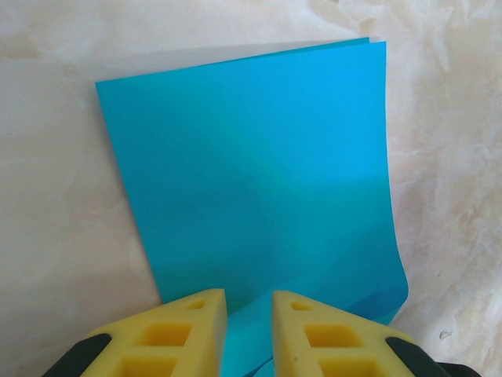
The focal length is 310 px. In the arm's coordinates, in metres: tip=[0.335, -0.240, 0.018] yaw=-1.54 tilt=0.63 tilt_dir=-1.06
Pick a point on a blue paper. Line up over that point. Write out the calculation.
Blue paper: pixel (252, 159)
Going straight down, the gripper lands at: (240, 297)
Error right in the image ≈ 0.003 m
Error up in the image ≈ 0.044 m
Image right, in the arm's axes = (cos(yaw), sin(yaw)) = (cos(-1.54), sin(-1.54)) = (0.031, -1.000)
Image up, in the arm's axes = (-sin(yaw), cos(yaw)) = (1.000, 0.031)
Move = error right × image right + error up × image up = 0.003 × (0.031, -1.000) + 0.044 × (1.000, 0.031) = (0.044, -0.002) m
Goal = tip + move = (0.335, -0.240) + (0.044, -0.002) = (0.379, -0.242) m
Length of the move = √(0.044² + (-0.002)²) = 0.044 m
Lined up to begin with (within 0.02 m)? 0.044 ≥ 0.02, so no
